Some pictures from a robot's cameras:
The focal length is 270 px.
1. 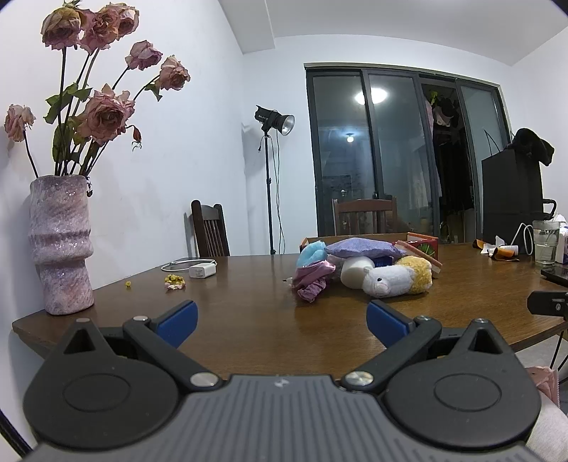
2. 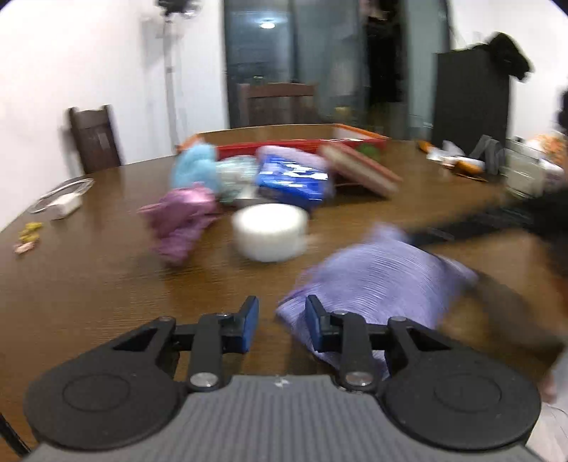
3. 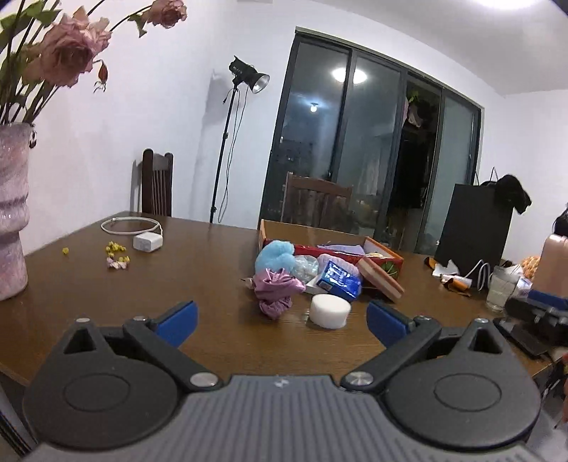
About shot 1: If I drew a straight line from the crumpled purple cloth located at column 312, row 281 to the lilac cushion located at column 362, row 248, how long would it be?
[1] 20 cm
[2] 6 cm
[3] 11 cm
3
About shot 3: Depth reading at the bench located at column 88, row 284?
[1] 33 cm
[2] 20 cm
1
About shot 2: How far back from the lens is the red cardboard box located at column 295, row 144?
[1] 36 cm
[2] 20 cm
1
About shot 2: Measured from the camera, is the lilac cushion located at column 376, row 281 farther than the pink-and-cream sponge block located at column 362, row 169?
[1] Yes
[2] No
2
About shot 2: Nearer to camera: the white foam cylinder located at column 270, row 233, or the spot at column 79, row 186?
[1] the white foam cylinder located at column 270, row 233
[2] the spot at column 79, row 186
1
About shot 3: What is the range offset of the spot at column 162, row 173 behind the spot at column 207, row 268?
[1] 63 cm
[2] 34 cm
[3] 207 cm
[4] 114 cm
1
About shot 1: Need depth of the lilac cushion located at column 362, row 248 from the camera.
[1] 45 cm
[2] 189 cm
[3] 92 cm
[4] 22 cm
1
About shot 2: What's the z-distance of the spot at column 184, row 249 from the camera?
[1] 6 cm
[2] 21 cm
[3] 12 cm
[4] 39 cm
2
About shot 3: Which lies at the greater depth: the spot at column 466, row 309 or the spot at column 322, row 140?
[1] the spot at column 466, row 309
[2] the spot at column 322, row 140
2
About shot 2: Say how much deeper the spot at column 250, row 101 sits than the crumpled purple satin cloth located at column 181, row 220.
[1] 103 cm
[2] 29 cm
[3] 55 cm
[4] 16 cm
1
